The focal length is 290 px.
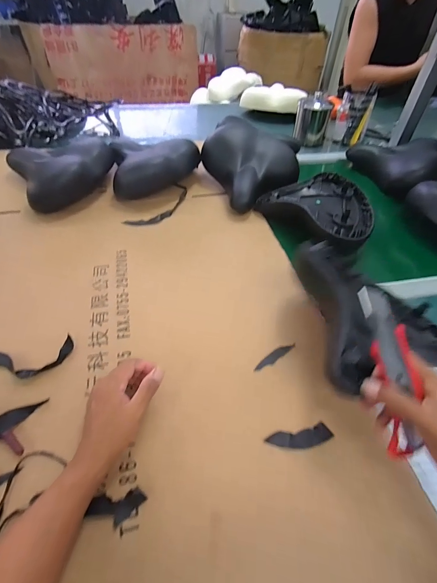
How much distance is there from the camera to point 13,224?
0.624m

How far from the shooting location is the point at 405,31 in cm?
132.9

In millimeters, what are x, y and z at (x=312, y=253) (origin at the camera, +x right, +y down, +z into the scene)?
(134, -55, 422)

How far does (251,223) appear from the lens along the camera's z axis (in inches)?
25.80

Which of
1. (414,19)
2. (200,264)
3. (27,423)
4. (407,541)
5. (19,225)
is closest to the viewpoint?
(407,541)

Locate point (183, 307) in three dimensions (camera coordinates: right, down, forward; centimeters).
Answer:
(-5.7, 2.6, 48.5)

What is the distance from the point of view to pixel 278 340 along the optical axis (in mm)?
451

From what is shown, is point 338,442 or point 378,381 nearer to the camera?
point 378,381

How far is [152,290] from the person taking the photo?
511 millimetres

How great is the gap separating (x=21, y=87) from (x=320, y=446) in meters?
1.253

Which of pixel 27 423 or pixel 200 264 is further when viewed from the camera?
pixel 200 264

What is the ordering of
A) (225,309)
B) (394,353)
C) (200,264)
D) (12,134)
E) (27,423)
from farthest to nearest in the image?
(12,134)
(200,264)
(225,309)
(27,423)
(394,353)

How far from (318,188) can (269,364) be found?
1.505 feet

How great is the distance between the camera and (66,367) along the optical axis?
0.413 metres

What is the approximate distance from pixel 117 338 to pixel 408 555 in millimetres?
430

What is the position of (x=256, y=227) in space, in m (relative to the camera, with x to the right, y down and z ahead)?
(0.083, -0.139, 0.645)

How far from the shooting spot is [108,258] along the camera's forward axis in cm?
56.5

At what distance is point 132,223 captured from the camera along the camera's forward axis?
2.142ft

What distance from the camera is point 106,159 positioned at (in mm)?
712

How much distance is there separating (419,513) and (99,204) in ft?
2.536

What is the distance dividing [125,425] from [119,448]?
0.023 metres

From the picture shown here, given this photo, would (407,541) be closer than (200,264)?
Yes

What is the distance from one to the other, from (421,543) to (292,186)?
64.4cm
